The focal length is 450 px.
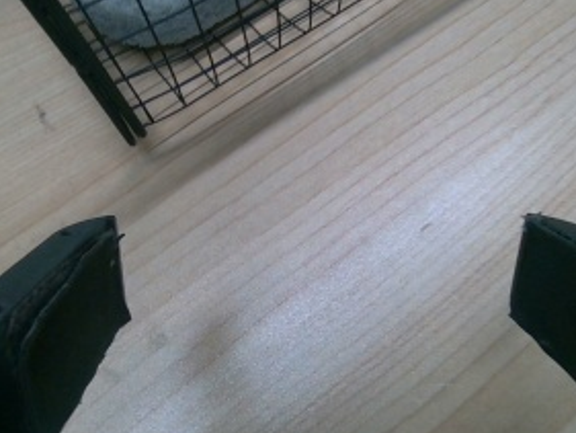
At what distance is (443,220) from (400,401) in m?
0.055

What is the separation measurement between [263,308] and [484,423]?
0.066 metres

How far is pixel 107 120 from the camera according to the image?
16.8 centimetres

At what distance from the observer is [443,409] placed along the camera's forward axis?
0.393 ft

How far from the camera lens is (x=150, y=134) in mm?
163

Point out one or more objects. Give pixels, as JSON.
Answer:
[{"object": "mesh", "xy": [89, 64]}]

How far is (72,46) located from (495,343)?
140 mm

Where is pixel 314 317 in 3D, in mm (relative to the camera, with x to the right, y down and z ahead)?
(8, 30, 132)

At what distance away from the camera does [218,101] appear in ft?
0.546

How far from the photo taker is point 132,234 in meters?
0.148

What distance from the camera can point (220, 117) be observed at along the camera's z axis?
16.3 centimetres

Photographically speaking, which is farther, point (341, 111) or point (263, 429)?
point (341, 111)

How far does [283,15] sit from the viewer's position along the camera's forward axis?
17.5 cm

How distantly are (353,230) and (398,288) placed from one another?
0.022 metres

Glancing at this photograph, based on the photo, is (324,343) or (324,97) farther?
(324,97)

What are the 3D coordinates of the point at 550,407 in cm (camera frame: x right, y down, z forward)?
(6.8, 4.9, 11.8)

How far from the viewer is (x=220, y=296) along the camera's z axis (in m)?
0.137

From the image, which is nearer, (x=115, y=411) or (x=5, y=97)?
(x=115, y=411)
